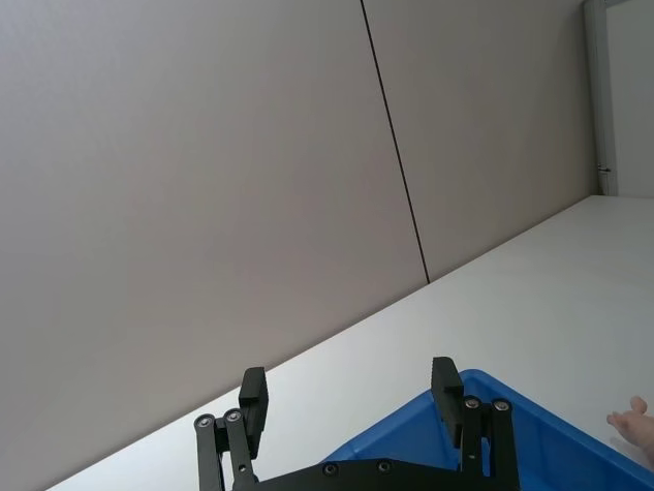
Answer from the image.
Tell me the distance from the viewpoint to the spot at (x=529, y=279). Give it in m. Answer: 0.573 meters
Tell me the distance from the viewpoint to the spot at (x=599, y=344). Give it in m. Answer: 0.423 meters
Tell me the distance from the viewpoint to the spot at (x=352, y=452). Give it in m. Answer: 0.291 meters
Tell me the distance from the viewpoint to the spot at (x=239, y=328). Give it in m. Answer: 0.523 meters
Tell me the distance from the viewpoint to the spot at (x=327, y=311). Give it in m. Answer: 0.579 meters
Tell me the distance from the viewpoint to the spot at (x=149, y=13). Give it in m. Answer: 0.426 meters
